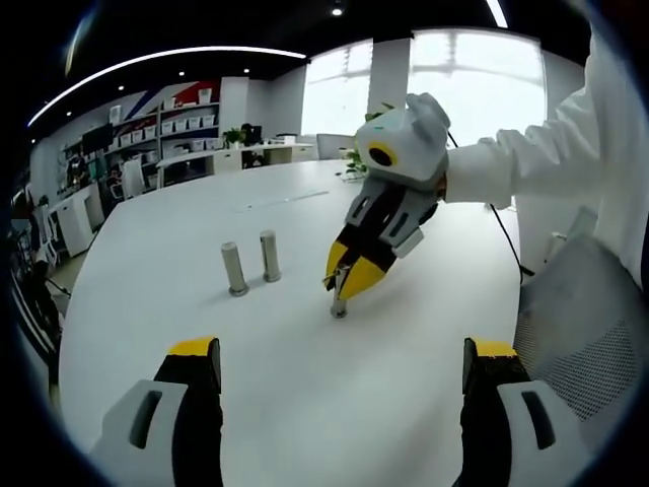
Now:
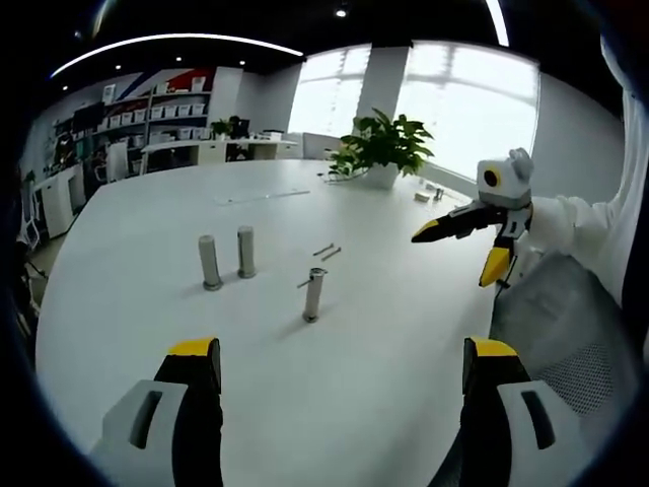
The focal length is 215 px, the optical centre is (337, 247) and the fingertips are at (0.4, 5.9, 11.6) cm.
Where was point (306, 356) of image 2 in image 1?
[335, 353]
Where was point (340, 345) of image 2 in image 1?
[369, 339]
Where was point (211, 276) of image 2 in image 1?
[236, 282]
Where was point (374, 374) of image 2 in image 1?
[403, 368]
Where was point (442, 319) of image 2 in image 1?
[469, 310]
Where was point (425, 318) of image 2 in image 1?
[452, 309]
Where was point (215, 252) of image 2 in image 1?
[239, 258]
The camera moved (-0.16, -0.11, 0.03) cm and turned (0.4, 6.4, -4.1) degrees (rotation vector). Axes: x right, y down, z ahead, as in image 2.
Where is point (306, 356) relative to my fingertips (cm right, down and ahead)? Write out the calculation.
Match in image 1: (335, 353)
Lens distortion: small
Corrected for the turn = (335, 353) rotated by (-0.4, -6.4, 4.1) degrees = (303, 355)
Shift in x = 303 - 306 = -3 px, too small to triangulate
Depth by eye: about 18.4 cm
Right of the camera: about -2.9 cm
Down from the camera: about 10.3 cm
Offset = (right, down, depth) - fingertips = (-2.9, 10.3, 18.4) - (0.4, 5.9, 11.6) = (-3.3, 4.4, 6.8) cm
Between the fingers? no
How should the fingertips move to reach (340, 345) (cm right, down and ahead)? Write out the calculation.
Match in image 1: (369, 339)
Lens distortion: small
Corrected for the turn = (369, 339) rotated by (-0.4, -6.4, 4.1) degrees = (338, 341)
Shift in y = 341 - 345 = -4 px, too small to triangulate
Depth by eye: about 20.3 cm
Right of the camera: about 0.3 cm
Down from the camera: about 10.0 cm
Offset = (right, down, depth) - fingertips = (0.3, 10.0, 20.3) - (0.4, 5.9, 11.6) = (-0.1, 4.1, 8.7) cm
Between the fingers? no
